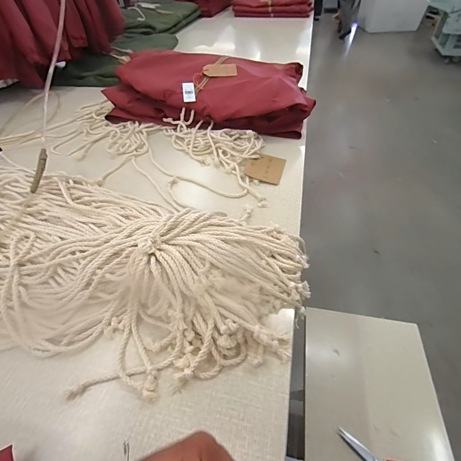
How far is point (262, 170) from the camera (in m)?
0.701
